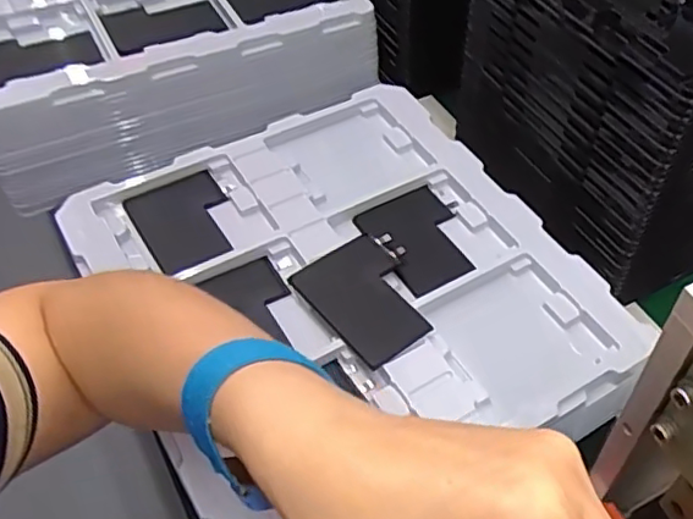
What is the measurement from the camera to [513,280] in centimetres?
45.5

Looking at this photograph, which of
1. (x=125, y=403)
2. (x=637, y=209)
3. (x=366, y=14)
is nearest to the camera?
(x=125, y=403)

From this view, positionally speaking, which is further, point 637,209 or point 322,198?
point 322,198

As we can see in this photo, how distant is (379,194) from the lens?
507 mm

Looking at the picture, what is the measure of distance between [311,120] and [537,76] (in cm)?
18.0

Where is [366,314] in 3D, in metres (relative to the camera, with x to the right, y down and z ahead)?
(0.014, 0.035, 0.438)

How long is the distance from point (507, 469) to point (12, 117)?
1.592ft

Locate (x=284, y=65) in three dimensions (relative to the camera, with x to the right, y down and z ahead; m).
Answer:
(-0.047, -0.156, 0.589)

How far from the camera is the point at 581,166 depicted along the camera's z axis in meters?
0.472

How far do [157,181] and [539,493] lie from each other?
0.419 meters

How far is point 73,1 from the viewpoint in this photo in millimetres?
641

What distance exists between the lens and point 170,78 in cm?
56.5

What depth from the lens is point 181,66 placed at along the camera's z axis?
1.868 feet

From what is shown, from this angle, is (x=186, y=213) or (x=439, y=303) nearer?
(x=439, y=303)

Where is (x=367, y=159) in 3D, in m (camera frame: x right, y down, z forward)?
(0.018, -0.076, 0.538)

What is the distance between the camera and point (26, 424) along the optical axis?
12.68 inches

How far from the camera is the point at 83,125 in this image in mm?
561

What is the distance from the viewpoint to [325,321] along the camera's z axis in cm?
43.9

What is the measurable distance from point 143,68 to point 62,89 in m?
0.058

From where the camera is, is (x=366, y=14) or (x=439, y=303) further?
(x=366, y=14)

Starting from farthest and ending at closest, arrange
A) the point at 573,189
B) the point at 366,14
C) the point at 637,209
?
the point at 366,14 → the point at 573,189 → the point at 637,209

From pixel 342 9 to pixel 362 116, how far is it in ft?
0.340

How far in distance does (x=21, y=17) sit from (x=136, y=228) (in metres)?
0.226
